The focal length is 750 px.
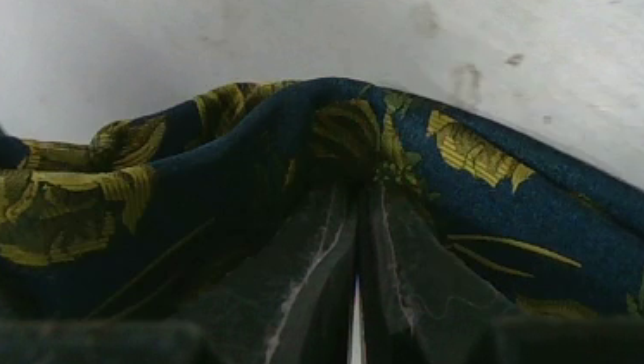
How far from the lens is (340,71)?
0.522 ft

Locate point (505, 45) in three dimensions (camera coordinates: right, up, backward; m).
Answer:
(0.033, 0.025, -0.133)

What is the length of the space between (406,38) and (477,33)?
0.63 inches

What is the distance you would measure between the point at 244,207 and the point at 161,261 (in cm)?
1.7

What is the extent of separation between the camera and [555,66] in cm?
12.8

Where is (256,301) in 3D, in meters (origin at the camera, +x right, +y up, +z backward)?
(-0.007, -0.013, -0.087)

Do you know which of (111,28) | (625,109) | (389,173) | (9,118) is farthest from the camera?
(9,118)

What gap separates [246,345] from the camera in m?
0.072

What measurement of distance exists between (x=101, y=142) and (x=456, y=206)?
0.062 metres

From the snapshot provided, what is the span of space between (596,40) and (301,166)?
57mm

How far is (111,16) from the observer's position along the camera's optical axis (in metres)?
0.210

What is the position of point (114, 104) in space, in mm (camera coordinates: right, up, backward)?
(-58, 22, -215)

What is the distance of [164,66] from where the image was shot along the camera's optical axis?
7.78 inches

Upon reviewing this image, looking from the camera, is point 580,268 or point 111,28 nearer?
point 580,268

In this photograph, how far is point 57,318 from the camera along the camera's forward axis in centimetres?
10.8

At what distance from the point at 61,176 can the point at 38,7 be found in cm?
15.1

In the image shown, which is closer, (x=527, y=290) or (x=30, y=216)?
(x=30, y=216)

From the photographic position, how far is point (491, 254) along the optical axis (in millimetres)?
134

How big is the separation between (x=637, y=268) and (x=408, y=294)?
5.0cm

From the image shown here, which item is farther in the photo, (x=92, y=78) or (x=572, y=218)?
(x=92, y=78)

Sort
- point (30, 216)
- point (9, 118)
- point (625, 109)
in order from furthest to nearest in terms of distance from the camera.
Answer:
point (9, 118), point (625, 109), point (30, 216)

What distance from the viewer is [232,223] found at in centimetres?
12.5

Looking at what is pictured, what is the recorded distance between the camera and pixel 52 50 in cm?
23.2
